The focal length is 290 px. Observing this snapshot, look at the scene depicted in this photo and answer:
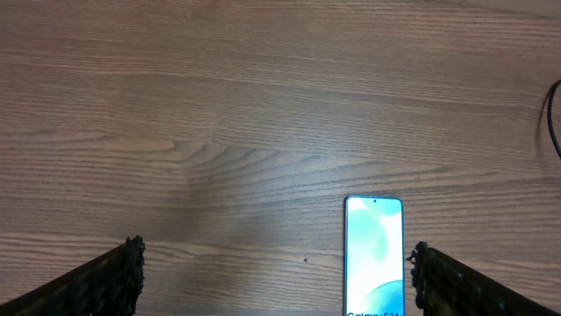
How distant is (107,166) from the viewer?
34.6cm

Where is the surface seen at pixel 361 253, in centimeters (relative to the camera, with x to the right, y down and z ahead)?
(9.9, 11.7, 35.1)

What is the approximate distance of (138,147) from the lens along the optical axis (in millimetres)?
353

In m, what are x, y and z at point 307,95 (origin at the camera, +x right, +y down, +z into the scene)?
(0.035, -0.086, 0.386)

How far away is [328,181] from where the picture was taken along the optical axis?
370 mm

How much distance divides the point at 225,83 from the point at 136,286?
32.0 cm

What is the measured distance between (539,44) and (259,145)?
462mm

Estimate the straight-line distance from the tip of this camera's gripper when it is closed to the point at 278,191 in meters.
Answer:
0.266

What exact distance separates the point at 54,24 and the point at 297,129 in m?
0.346

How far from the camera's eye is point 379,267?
1.150 feet

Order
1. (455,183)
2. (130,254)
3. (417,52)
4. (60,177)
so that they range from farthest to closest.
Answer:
(417,52)
(455,183)
(60,177)
(130,254)

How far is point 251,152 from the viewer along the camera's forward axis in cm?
36.6

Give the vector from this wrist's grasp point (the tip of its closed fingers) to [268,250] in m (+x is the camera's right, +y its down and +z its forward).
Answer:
(-0.014, 0.079, 0.253)

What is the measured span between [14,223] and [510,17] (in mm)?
737

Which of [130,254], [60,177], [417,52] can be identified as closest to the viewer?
[130,254]

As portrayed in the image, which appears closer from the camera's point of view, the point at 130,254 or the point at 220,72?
the point at 130,254

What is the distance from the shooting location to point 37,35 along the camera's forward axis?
364 mm

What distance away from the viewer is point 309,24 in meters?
0.404

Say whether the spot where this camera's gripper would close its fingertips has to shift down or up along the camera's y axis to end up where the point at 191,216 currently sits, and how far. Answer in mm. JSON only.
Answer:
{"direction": "down", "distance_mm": 36}

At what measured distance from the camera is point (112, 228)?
33.5cm

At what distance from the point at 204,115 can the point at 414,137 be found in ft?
0.933

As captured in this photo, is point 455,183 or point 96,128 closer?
point 96,128

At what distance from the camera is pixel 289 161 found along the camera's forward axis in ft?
1.211

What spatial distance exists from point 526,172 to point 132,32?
0.577 m

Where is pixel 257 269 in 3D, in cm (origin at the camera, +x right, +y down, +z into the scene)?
(-2.9, 13.3, 34.3)

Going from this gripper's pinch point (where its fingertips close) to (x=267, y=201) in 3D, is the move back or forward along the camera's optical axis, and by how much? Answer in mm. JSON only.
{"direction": "forward", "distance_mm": 262}

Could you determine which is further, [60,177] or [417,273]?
[60,177]
